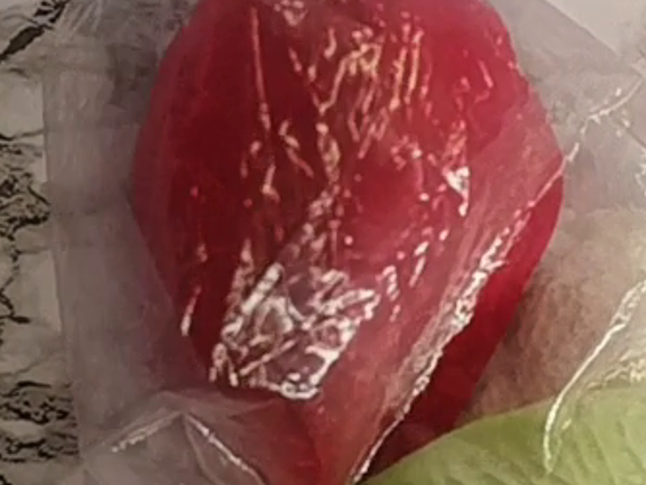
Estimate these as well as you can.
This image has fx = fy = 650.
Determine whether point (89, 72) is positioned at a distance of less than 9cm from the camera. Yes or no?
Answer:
No.
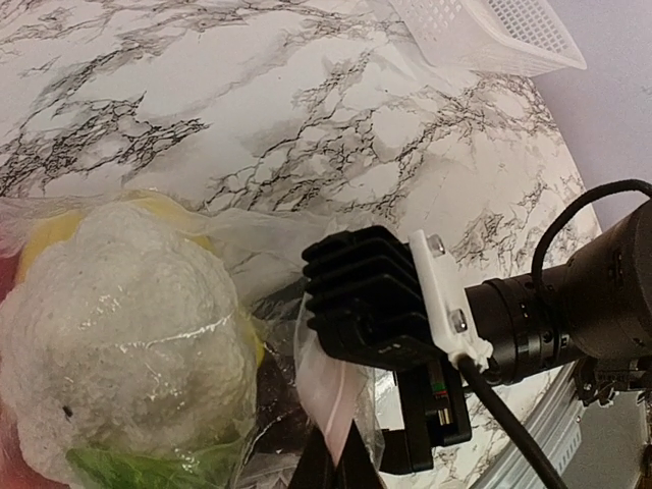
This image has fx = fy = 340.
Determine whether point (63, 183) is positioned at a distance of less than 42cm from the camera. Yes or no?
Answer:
Yes.
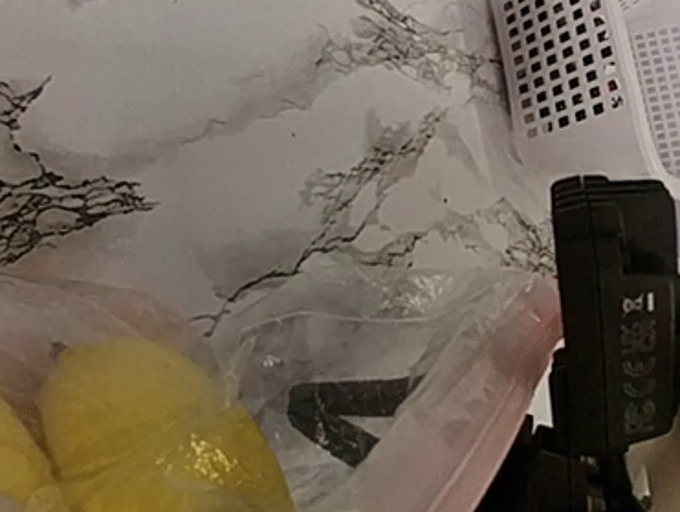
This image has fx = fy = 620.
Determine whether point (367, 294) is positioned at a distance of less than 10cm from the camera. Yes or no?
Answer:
No.
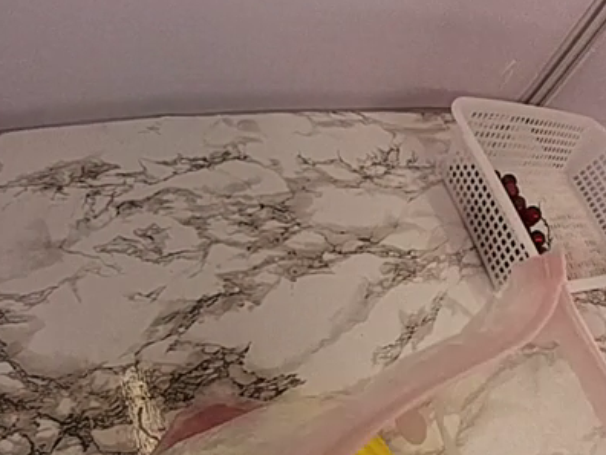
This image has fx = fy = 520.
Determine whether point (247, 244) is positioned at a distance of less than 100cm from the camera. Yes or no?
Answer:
Yes.
